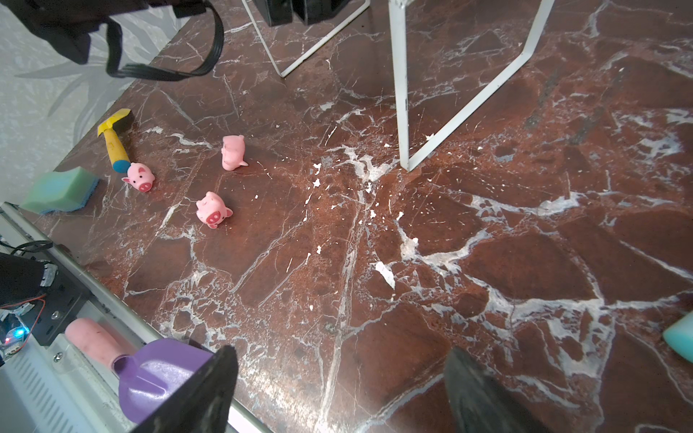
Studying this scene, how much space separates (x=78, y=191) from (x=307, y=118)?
1.331ft

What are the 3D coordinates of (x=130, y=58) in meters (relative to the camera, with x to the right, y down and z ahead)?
(-0.524, -0.379, 0.616)

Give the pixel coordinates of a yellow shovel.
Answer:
(112, 138)

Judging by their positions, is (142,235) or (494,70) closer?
(494,70)

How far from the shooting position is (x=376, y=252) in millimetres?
244

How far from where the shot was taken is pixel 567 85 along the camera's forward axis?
0.857 feet

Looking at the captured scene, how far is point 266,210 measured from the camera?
30.5cm

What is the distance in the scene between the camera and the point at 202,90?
0.47m

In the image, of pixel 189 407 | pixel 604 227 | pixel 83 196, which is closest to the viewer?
pixel 189 407

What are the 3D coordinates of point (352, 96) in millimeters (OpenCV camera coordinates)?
(21, -162, 348)

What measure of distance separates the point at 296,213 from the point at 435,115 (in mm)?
200

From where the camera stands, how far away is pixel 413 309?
21.3 cm

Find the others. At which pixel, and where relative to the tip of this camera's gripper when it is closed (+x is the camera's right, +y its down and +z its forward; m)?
(212,208), offset (-0.149, -0.061, 0.197)

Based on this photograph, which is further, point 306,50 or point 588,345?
point 306,50

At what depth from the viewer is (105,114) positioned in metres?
0.55

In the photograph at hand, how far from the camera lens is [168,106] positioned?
0.48 meters

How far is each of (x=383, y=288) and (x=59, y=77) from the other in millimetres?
789

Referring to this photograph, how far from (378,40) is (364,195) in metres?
0.27

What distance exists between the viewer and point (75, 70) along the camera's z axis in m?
0.54
